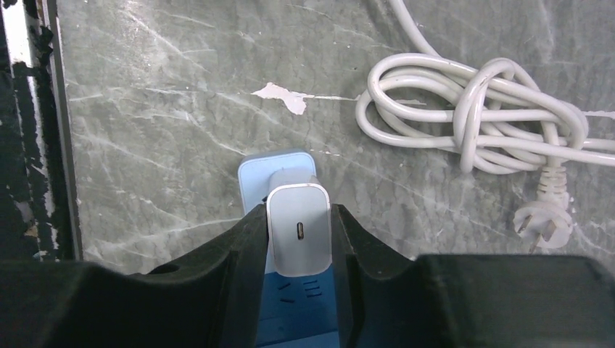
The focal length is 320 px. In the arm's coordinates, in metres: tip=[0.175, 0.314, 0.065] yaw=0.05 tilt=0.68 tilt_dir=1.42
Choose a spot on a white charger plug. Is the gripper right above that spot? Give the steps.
White charger plug: pixel (299, 236)
Where the gripper would land: (301, 211)
Error right in the image ≈ -0.002 m
Error up in the image ≈ -0.008 m
Image right, in the arm's axes = (cos(yaw), sin(yaw)) = (cos(0.05), sin(0.05)) = (0.999, 0.050)
Image up, in the arm's axes = (-sin(yaw), cos(yaw)) = (-0.050, 0.999)
Move = error right × image right + error up × image up = -0.002 × (0.999, 0.050) + (-0.008) × (-0.050, 0.999) = (-0.002, -0.008) m
Target = tip + move = (0.175, 0.314) + (-0.002, -0.008) = (0.173, 0.306) m
Distance to move = √((-0.002)² + (-0.008)²) = 0.008 m
Lined up (within 0.02 m)? 0.008 < 0.02, so yes
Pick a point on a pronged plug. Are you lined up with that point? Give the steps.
Pronged plug: pixel (540, 217)
Where the gripper would land: (301, 211)
Error right in the image ≈ 0.166 m
Error up in the image ≈ -0.025 m
Image right, in the arm's axes = (cos(yaw), sin(yaw)) = (cos(0.05), sin(0.05)) = (0.999, 0.050)
Image up, in the arm's axes = (-sin(yaw), cos(yaw)) = (-0.050, 0.999)
Move = error right × image right + error up × image up = 0.166 × (0.999, 0.050) + (-0.025) × (-0.050, 0.999) = (0.167, -0.017) m
Target = tip + move = (0.175, 0.314) + (0.167, -0.017) = (0.342, 0.297) m
Distance to move = √(0.167² + (-0.017)²) = 0.168 m
Lined up (within 0.02 m)? 0.168 ≥ 0.02, so no
